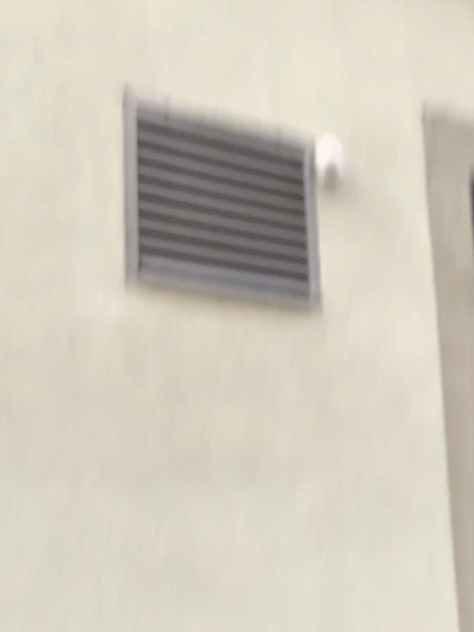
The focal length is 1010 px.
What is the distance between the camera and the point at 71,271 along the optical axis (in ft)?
8.13

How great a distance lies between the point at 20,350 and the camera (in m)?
2.35

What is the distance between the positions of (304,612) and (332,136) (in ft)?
4.59

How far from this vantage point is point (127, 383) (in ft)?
8.14

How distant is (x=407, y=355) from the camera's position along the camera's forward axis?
2.99m

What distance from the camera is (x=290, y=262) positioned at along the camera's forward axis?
2888 millimetres

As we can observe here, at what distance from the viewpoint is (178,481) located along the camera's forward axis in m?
2.49

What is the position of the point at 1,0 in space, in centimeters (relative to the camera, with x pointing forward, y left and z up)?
(255, 56, 76)

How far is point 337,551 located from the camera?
2690 millimetres

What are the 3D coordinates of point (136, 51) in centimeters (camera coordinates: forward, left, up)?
(274, 26, 69)

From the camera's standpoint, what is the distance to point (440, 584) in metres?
2.83

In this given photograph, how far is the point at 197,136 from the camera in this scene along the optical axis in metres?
2.80

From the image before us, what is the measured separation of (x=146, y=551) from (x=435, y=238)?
54.3 inches

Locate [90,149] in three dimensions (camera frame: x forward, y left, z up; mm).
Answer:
(2591, 363, 410)
